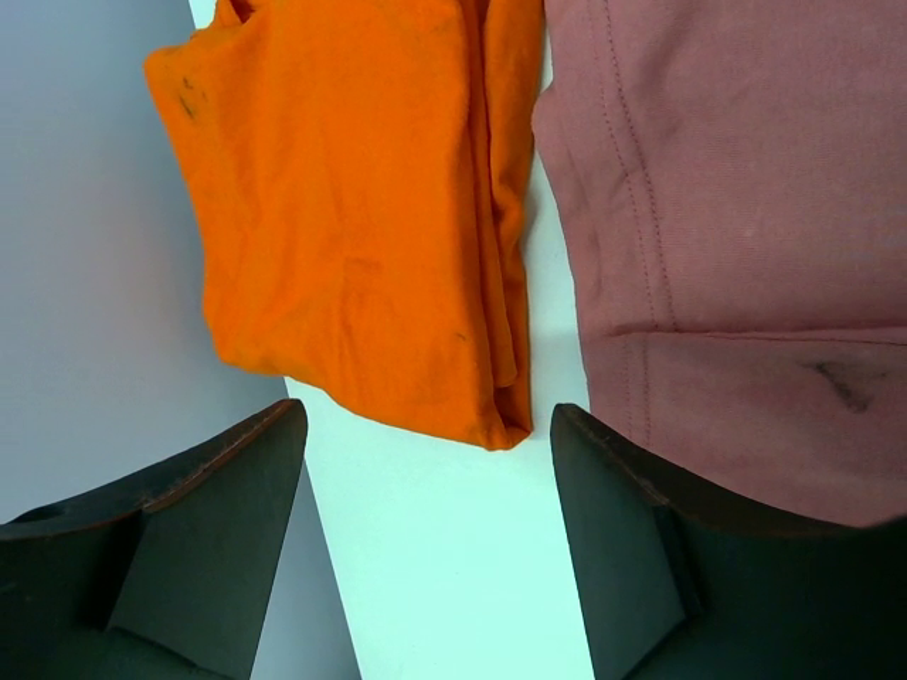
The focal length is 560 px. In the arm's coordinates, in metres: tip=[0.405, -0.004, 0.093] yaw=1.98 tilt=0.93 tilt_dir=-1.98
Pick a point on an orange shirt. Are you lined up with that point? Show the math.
Orange shirt: pixel (355, 213)
Spot straight below the gripper: (578, 355)
Offset right in the picture ≈ -0.109 m
Offset up in the picture ≈ 0.050 m
Picture right, in the arm's axes = (cos(yaw), sin(yaw)) = (cos(1.98), sin(1.98)) = (-0.398, 0.917)
Picture up, in the arm's axes = (-sin(yaw), cos(yaw)) = (-0.917, -0.398)
Move = offset right · picture right + offset up · picture up = -0.109 · (-0.398, 0.917) + 0.050 · (-0.917, -0.398) = (-0.002, -0.120) m
New position = tip + move = (0.405, -0.004) + (-0.002, -0.120) = (0.403, -0.124) m
Distance to move = √((-0.002)² + (-0.120)²) = 0.120 m
Lined up (within 0.02 m)? 0.120 ≥ 0.02, so no
